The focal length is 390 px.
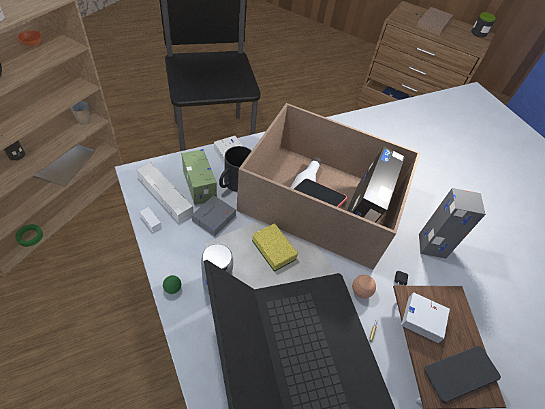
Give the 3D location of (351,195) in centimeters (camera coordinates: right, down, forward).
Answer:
(23.4, -2.7, 116.2)

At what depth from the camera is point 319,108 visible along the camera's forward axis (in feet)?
8.715

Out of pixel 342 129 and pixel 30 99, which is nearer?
pixel 342 129

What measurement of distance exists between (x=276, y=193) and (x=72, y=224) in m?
1.370

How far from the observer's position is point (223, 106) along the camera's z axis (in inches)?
100.97

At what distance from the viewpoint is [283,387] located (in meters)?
0.806

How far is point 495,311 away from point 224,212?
28.89 inches

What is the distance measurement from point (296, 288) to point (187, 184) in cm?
43.6

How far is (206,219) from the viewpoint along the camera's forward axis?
40.26 inches

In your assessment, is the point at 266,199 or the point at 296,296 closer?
the point at 296,296

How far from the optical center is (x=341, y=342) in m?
0.876

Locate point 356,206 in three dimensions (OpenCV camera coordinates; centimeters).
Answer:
(20.6, 0.6, 95.4)

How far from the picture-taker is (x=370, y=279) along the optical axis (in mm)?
935

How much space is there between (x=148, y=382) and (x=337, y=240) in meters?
1.020

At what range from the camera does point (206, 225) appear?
101.7 cm

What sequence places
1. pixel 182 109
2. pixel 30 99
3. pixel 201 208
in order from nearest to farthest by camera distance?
pixel 201 208 < pixel 30 99 < pixel 182 109

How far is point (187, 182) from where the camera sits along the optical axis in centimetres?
112.9
